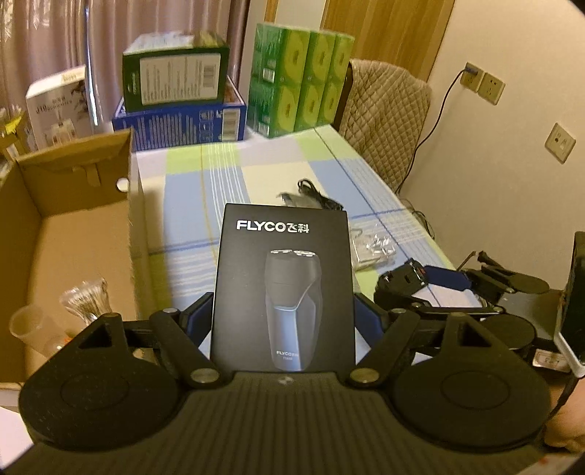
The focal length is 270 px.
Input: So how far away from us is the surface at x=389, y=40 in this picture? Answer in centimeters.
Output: The camera is 67.1 centimeters from the surface at x=389, y=40.
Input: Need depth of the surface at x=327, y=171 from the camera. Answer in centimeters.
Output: Estimated at 56.3 centimeters.
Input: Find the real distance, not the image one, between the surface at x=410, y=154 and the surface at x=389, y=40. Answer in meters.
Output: approx 0.472 meters
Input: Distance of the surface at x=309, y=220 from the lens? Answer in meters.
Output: 0.162 meters, roughly.
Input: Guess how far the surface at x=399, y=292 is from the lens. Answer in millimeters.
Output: Roughly 219 millimeters from the viewpoint.
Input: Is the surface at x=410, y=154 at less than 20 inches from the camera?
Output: No.
